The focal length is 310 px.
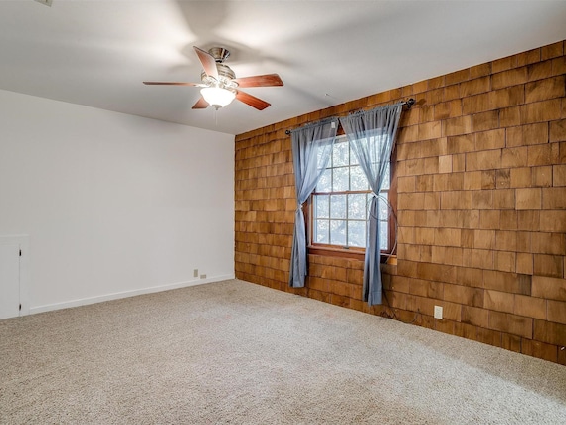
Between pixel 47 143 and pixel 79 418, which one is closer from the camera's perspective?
pixel 79 418

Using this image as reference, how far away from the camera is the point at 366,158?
360 centimetres

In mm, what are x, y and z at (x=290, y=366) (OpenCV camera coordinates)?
(64, 1228, 2465)

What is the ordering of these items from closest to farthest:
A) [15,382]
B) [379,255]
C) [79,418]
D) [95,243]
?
[79,418]
[15,382]
[379,255]
[95,243]

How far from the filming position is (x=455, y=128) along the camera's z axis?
3046 millimetres

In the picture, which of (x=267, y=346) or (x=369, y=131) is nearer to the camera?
(x=267, y=346)

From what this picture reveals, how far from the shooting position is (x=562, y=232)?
8.13 feet

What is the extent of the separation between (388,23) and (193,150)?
369 cm

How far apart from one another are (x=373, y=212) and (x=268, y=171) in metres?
2.11

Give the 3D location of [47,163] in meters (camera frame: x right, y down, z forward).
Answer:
(-2.93, -0.61, 3.87)

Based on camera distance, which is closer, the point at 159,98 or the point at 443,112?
the point at 443,112

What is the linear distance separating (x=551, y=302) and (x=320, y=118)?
124 inches

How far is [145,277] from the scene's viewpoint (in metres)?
4.64

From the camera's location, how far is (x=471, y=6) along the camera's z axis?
2.08m

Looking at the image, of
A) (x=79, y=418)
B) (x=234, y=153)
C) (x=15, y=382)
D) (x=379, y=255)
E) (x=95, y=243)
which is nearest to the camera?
(x=79, y=418)

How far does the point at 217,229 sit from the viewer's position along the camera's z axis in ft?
18.0

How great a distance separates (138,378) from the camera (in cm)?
228

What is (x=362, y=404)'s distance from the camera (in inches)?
78.0

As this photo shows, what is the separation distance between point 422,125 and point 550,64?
108cm

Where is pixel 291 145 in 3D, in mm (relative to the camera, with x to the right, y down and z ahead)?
(135, -993, 4604)

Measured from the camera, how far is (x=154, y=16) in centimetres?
221

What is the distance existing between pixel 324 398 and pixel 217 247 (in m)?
3.75

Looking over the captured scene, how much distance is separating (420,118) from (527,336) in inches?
88.8
